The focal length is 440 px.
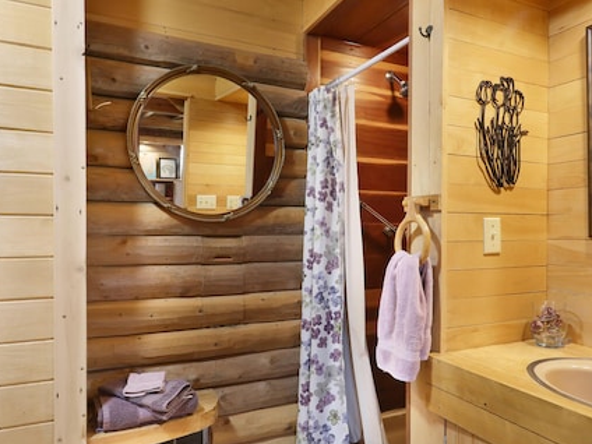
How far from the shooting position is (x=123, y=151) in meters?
2.10

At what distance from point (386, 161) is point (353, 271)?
0.83 m

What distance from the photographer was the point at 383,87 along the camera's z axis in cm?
270

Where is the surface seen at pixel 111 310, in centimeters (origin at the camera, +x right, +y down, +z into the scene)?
(-84, 41, 205)

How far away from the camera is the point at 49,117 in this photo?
1.54m

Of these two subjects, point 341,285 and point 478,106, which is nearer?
point 478,106

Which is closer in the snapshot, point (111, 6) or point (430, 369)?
point (430, 369)

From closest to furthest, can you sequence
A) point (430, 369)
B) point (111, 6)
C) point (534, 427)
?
point (534, 427) → point (430, 369) → point (111, 6)

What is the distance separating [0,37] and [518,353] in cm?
196

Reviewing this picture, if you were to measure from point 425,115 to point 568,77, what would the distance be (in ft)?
1.83

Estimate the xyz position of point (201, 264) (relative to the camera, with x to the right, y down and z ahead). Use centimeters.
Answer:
(-46, 22, 222)

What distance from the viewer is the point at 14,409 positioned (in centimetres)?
147

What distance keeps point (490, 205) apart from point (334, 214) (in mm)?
870

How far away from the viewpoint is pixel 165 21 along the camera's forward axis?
221 centimetres

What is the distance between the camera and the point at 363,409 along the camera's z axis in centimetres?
215

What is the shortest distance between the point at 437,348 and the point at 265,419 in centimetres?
125

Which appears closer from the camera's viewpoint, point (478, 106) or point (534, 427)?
point (534, 427)

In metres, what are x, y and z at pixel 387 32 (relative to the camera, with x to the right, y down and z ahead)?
(0.51, -1.04, 2.44)

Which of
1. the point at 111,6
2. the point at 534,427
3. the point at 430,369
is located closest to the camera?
the point at 534,427

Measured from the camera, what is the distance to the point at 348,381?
91.4 inches

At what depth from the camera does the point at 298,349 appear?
2.41 metres

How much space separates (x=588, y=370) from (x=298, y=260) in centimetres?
147

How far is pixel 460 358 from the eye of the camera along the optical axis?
137 centimetres
